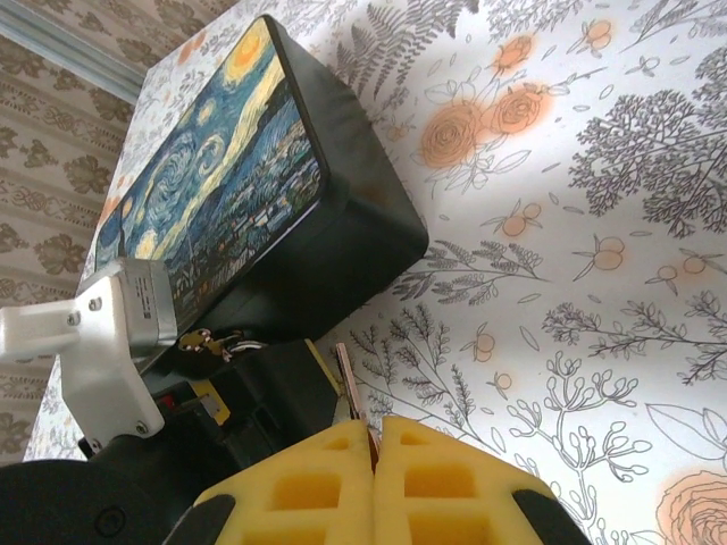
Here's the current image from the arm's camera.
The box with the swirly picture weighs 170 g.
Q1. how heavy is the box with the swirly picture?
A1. It weighs 170 g.

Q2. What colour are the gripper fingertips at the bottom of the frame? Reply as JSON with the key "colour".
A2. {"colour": "yellow"}

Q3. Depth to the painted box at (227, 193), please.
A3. 9.7 inches

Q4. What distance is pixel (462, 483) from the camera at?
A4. 2.8 inches

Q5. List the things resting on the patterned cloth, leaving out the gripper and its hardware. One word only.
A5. Box

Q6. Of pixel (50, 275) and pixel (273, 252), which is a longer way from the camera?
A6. pixel (50, 275)

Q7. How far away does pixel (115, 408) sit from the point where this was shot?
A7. 7.0 inches

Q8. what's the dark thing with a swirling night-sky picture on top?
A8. It's a black box with a Starry Night style picture on its lid.

